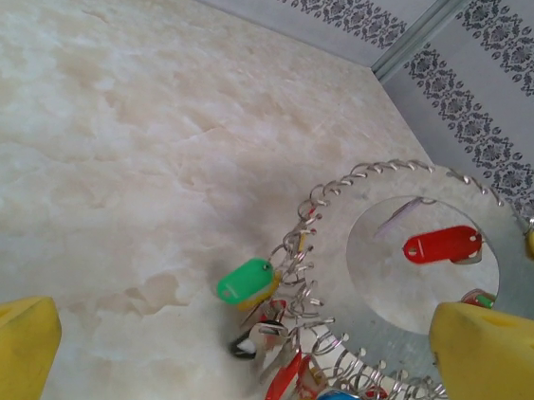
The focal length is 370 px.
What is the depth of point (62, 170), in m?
0.275
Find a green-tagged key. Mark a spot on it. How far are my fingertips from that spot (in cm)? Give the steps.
Where the fingertips would meet: at (245, 318), depth ≈ 9.4 cm
Green-tagged key: at (253, 276), depth ≈ 25.2 cm
Ahead = object depth - fingertip depth = 25.2 - 9.4 = 15.8 cm
Right of the fingertips ≈ 0.7 cm
Down from the fingertips ≈ 2.9 cm
Distance = sqrt(ahead^2 + right^2 + down^2) = sqrt(15.8^2 + 0.7^2 + 2.9^2) = 16.1 cm
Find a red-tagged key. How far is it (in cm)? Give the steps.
Position in the image: (453, 245)
Edge pixels: (442, 229), (442, 260)
Apparent span = 260 - 229 = 31 px
Physical span ≈ 2.0 cm
Distance = focal length * physical span / apparent span = 370 * 2.0 / 31 = 23.9 cm
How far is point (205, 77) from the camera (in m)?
0.448
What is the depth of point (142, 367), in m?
0.228
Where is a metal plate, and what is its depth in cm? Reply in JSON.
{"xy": [403, 349], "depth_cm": 20.0}
